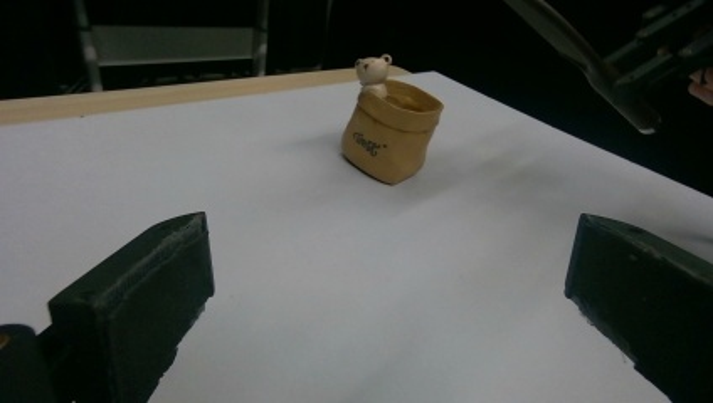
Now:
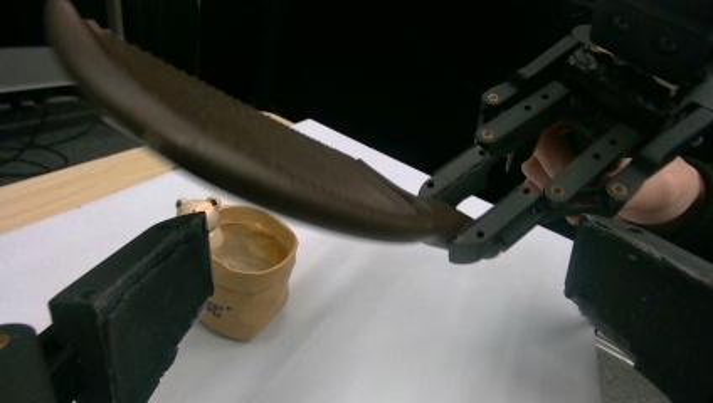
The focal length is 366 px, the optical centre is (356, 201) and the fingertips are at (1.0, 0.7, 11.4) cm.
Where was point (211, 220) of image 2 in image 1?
[379, 74]
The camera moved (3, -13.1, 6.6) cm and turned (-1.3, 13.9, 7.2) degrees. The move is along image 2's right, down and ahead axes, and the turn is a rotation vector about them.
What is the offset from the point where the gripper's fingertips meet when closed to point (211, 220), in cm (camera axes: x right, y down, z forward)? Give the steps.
Same point in image 1: (379, 74)
Lens distortion: small
Without the rotation = (379, 74) rotated by (1.3, -13.9, -7.2) degrees = (272, 66)
Parallax in y = 66 - 220 = -154 px
Pixels from centre = 66 - 201 = -135 px
Depth = (focal length * move down - pixels from centre * move ahead) / parallax = (366 * (-13.1) - (-135) * 6.6) / (-154) = (-4794.6 - (-891)) / (-154) = -3903.6 / (-154) = 25.3 cm
Right of the camera = (x - centre x) * depth / focal length = (211 - 356) * 25.3 / 366 = -10.0 cm
Down from the camera = (y - centre y) * depth / focal length = (220 - 201) * 25.3 / 366 = 1.3 cm
From the fingertips = (right, down, depth) - fingertips = (-10.0, 1.3, 25.3) - (1.0, 0.7, 11.4) = (-11.0, 0.6, 13.9) cm
Would the fingertips close on that exact spot? no
